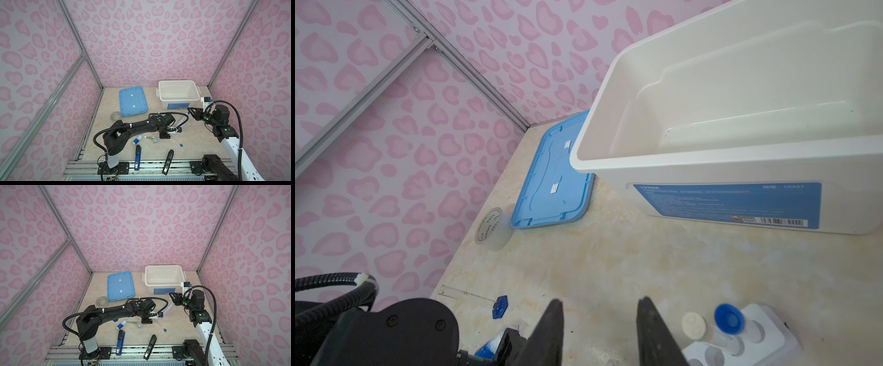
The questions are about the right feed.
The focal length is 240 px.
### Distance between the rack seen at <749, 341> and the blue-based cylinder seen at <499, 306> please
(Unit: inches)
17.4 inches

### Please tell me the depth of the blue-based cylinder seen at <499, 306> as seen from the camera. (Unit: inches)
19.6 inches

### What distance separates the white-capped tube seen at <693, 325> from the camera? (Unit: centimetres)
15.2 centimetres

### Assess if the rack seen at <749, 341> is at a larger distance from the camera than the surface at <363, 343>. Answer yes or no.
Yes

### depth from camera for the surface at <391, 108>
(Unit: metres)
0.698 metres

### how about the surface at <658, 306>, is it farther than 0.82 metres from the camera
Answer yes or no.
No

